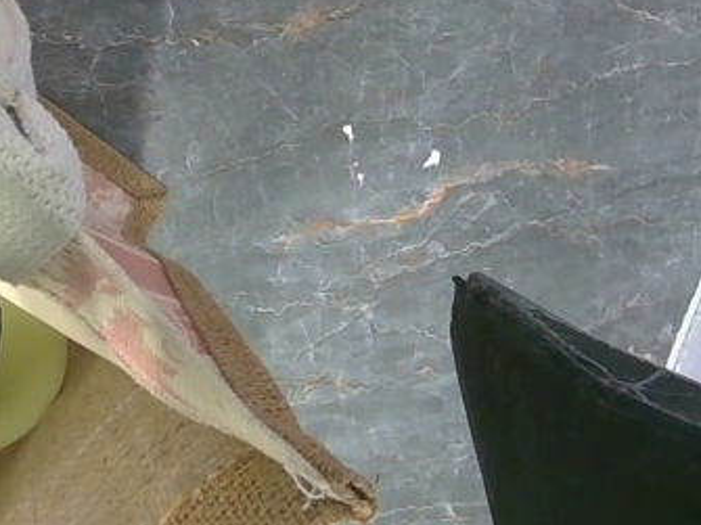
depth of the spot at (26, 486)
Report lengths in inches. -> 8.7 in
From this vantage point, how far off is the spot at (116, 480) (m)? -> 0.195 m
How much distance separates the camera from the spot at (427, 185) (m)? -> 0.420 m
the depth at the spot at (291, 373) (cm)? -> 43.2 cm
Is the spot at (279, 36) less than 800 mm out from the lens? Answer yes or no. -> Yes
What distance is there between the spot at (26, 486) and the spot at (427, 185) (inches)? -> 10.1 in
